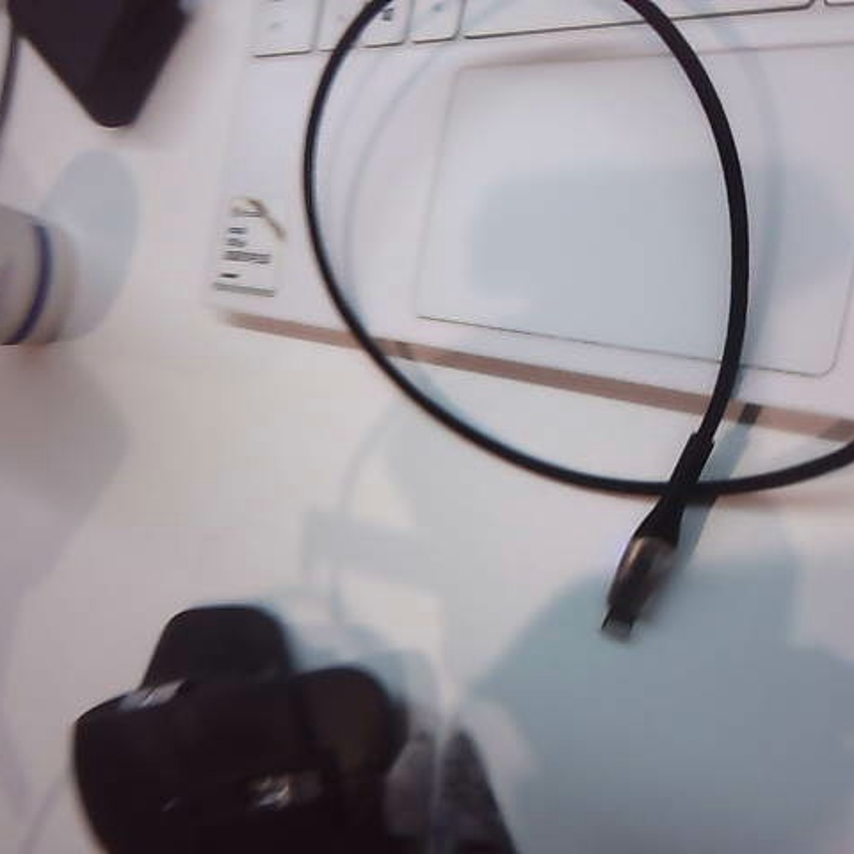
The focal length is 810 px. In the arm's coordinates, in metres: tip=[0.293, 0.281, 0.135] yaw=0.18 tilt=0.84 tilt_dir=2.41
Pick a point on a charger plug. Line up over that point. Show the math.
Charger plug: at (643, 573)
Where the gripper would land: (733, 629)
Error right in the image ≈ -0.016 m
Error up in the image ≈ 0.011 m
Image right, in the arm's axes = (cos(yaw), sin(yaw)) = (cos(0.18), sin(0.18)) = (0.984, 0.179)
Image up, in the arm's axes = (-sin(yaw), cos(yaw)) = (-0.179, 0.984)
Move = error right · image right + error up · image up = -0.016 · (0.984, 0.179) + 0.011 · (-0.179, 0.984) = (-0.018, 0.008) m
Target = tip + move = (0.293, 0.281) + (-0.018, 0.008) = (0.275, 0.289) m
Distance to move = √((-0.018)² + 0.008²) = 0.01970 m
Already lined up (within 0.02 m)? 0.01970 < 0.02, so yes
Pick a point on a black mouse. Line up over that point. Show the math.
Black mouse: at (237, 749)
Where the gripper would land: (733, 629)
Error right in the image ≈ -0.117 m
Error up in the image ≈ -0.039 m
Image right, in the arm's axes = (cos(yaw), sin(yaw)) = (cos(0.18), sin(0.18)) = (0.984, 0.179)
Image up, in the arm's axes = (-sin(yaw), cos(yaw)) = (-0.179, 0.984)
Move = error right · image right + error up · image up = -0.117 · (0.984, 0.179) + (-0.039) · (-0.179, 0.984) = (-0.108, -0.059) m
Target = tip + move = (0.293, 0.281) + (-0.108, -0.059) = (0.185, 0.222) m
Distance to move = √((-0.108)² + (-0.059)²) = 0.123 m
Already lined up (within 0.02 m)? 0.123 ≥ 0.02, so no
